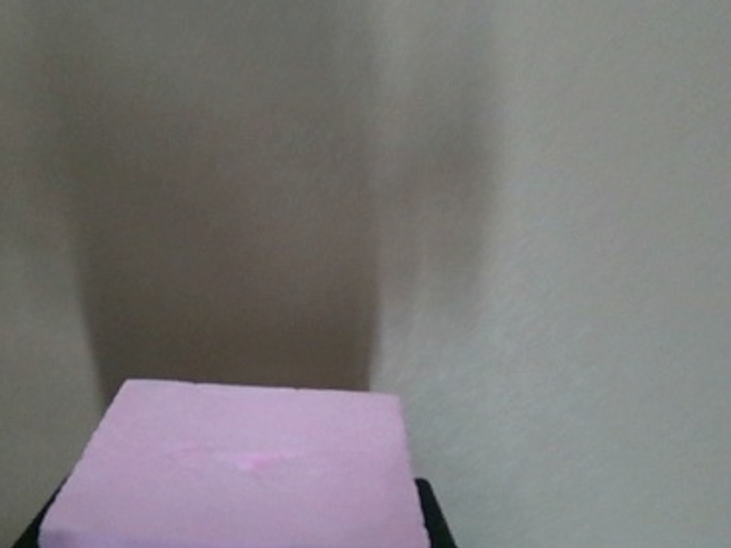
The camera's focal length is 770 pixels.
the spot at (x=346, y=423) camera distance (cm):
15.5
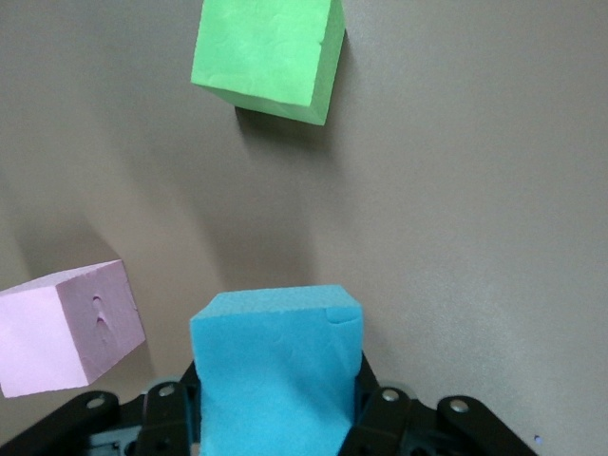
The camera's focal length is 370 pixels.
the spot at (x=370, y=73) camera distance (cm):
22.0
